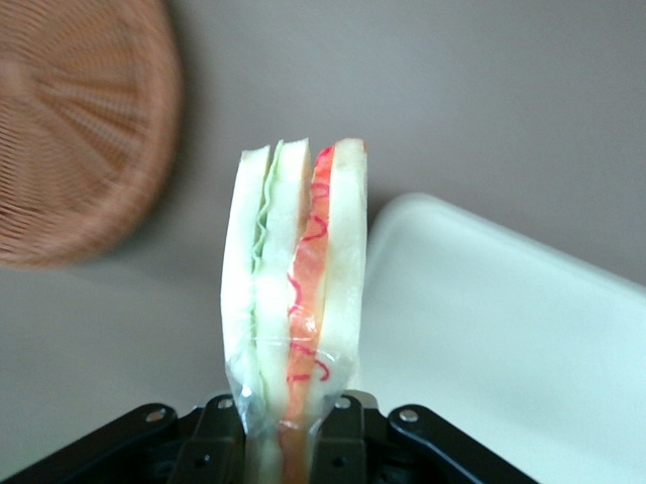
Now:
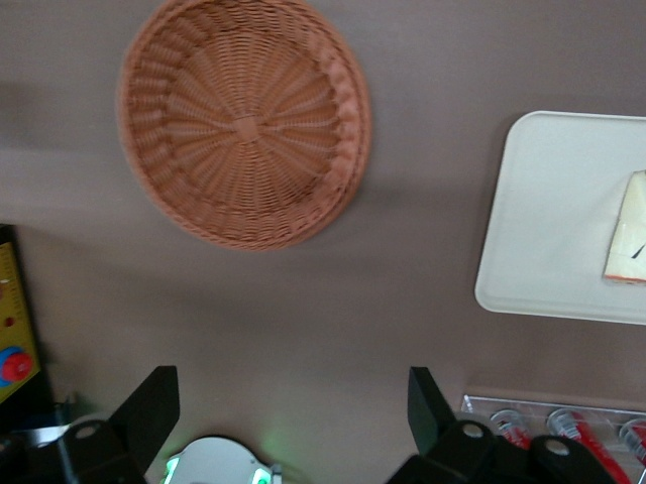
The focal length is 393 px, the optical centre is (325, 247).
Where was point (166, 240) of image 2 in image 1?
out of view
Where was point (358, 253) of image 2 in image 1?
[154, 311]
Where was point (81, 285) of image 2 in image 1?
out of view
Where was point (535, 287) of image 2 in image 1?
hidden
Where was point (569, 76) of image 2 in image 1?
[491, 174]
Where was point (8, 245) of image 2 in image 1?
out of view
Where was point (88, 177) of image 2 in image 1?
out of view
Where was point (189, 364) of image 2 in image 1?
out of view
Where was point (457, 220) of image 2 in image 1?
hidden
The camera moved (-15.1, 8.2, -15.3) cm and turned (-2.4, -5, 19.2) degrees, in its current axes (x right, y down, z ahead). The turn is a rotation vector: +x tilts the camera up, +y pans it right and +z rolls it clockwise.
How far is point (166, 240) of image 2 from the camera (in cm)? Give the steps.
Match in image 1: out of view, so can't triangulate
Depth by eye: about 56.3 cm
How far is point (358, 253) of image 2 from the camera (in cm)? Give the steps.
Match in image 1: (154, 311)
Lens distortion: small
With the camera's turn undone = (154, 311) rotated by (2.4, 5, -19.2) degrees = (220, 338)
Shift in x = 220 - 358 = -138 px
Pixels from centre = 220 - 325 = -105 px
Depth = (focal length * move right - pixels from centre * move ahead) / shift = (393 * (-15.1) - (-105) * (-15.3)) / (-138) = (-5934.3 - 1606.5) / (-138) = -7540.8 / (-138) = 54.6 cm
